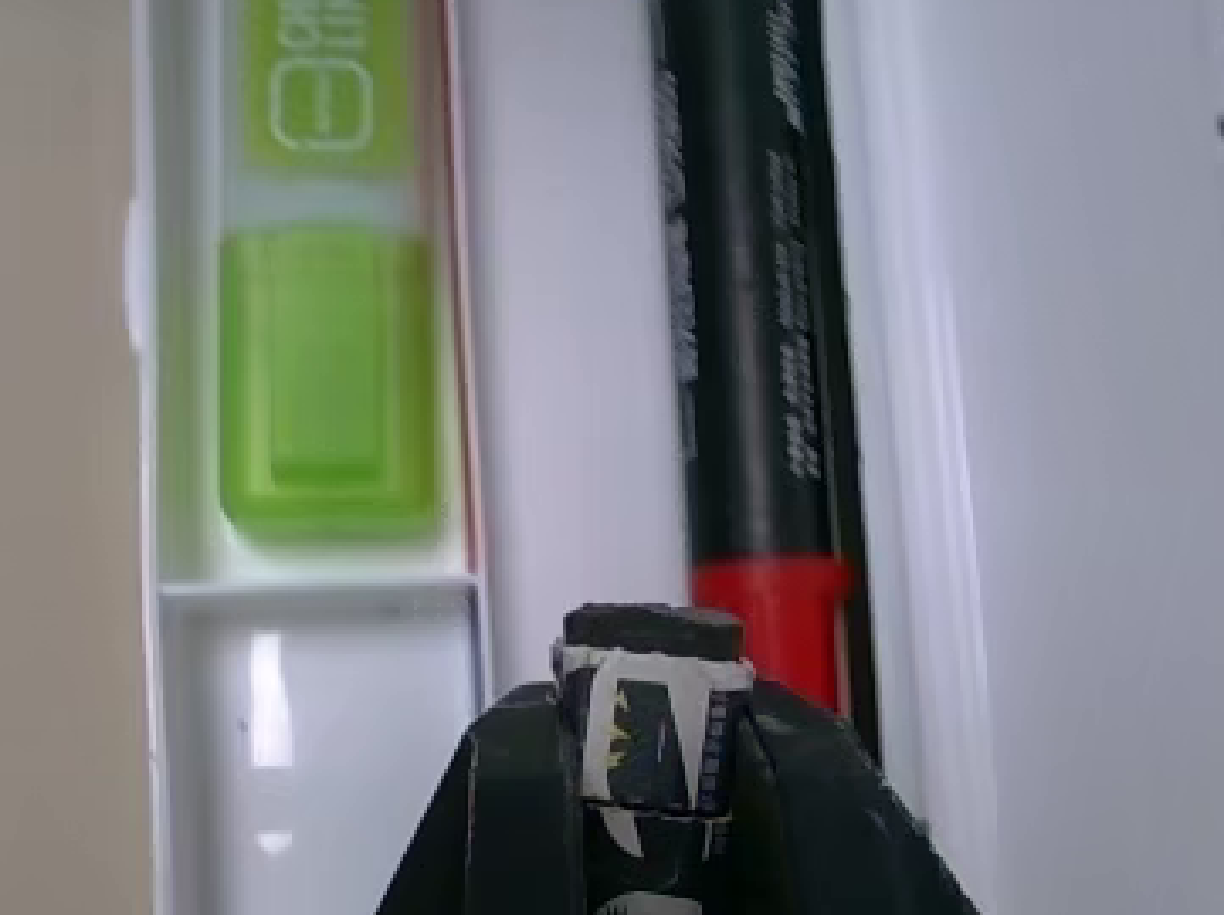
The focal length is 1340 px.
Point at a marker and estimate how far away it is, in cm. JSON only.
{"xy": [771, 567], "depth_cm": 15.8}
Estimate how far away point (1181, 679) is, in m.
0.138
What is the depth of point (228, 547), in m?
0.161
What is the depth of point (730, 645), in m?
0.109
